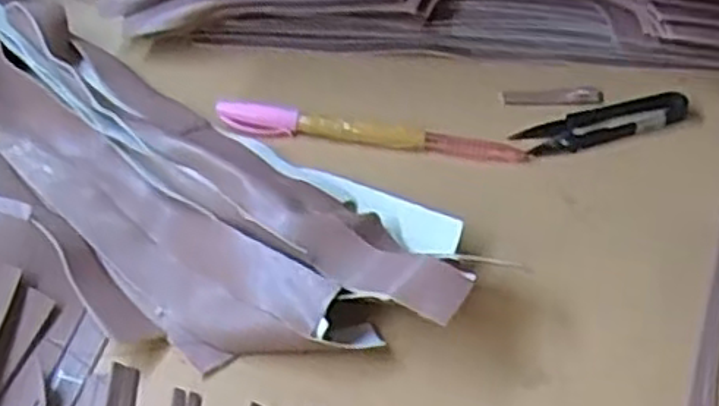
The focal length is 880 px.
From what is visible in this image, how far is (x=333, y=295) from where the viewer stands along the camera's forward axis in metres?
0.363

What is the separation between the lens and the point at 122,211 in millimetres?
430

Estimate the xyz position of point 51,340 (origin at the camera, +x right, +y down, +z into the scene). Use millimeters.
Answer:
(-129, 58, 373)

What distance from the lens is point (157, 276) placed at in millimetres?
398

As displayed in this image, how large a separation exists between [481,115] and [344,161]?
9.3 centimetres

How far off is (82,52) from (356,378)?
252 millimetres

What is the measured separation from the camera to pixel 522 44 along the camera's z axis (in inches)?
20.02

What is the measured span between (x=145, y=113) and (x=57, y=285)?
0.386 ft

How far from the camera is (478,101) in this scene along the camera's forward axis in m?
0.500

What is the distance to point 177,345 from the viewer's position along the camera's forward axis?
372mm

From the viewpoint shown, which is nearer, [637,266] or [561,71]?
[637,266]

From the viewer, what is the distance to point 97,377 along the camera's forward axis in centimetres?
36.4

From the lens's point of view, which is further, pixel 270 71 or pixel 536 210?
pixel 270 71

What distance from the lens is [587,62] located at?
1.661 feet

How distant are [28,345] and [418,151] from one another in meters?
0.206

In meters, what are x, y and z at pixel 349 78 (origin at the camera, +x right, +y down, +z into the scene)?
(-0.006, -0.071, 0.508)

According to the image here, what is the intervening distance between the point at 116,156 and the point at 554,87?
240 mm

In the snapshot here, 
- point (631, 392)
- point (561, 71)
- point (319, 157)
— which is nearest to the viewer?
point (631, 392)

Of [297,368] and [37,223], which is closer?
[297,368]

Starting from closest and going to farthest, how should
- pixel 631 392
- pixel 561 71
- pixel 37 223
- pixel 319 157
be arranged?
pixel 631 392 < pixel 37 223 < pixel 319 157 < pixel 561 71

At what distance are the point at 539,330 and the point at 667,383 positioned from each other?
5.7 centimetres

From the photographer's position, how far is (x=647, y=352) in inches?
14.69

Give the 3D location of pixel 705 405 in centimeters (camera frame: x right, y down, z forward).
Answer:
(14.3, 8.3, 35.5)
